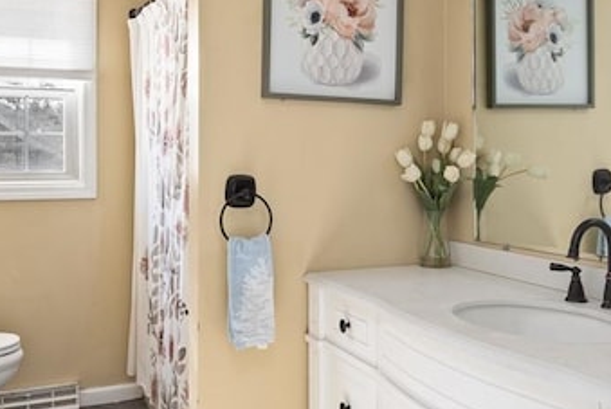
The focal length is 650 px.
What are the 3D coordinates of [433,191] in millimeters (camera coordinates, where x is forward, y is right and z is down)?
(2170, 430, -44)

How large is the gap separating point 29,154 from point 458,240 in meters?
2.22

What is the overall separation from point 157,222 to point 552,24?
1890 mm

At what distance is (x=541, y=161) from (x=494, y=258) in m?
0.35

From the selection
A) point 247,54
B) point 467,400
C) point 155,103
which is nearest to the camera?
point 467,400

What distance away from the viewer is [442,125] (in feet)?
7.44

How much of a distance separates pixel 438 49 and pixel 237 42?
744mm

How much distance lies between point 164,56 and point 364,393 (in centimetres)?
168

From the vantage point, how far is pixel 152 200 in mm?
3064

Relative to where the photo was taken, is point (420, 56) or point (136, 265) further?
point (136, 265)

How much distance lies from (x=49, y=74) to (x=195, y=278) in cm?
181

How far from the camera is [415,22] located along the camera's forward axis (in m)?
2.23

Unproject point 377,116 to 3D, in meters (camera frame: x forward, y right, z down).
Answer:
(2.19, 0.25, -0.30)

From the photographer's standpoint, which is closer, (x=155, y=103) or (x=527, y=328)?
(x=527, y=328)

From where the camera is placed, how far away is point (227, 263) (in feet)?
6.46

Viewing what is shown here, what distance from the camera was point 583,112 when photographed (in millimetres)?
1782

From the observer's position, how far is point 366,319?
1.79 meters

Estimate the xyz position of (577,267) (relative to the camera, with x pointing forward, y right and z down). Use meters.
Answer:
(1.69, 0.71, 0.16)

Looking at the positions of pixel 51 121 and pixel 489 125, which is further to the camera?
pixel 51 121

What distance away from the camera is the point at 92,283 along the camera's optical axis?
3394 millimetres

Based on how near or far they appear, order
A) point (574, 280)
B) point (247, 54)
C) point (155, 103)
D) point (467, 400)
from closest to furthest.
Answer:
point (467, 400) < point (574, 280) < point (247, 54) < point (155, 103)

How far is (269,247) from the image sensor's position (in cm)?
196

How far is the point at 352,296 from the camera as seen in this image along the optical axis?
183 centimetres
